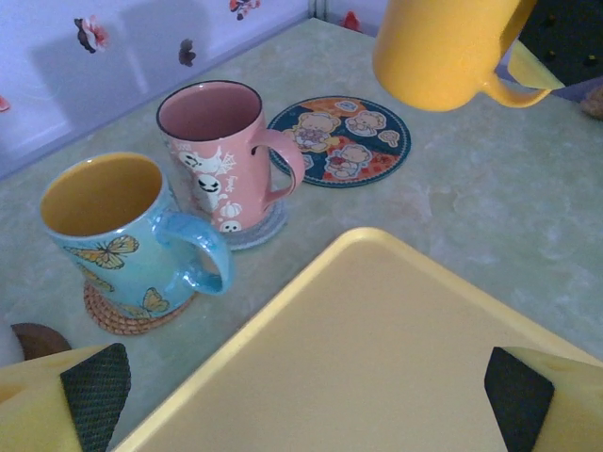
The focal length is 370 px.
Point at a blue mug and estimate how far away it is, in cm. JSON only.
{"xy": [109, 211], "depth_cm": 29.4}
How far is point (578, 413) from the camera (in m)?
0.065
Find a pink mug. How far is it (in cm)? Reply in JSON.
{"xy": [212, 121], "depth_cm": 34.3}
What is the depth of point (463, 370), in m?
0.280
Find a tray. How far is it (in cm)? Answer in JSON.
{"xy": [365, 358], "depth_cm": 28.9}
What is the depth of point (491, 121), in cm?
48.2
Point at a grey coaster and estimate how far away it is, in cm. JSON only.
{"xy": [258, 234], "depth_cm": 36.7}
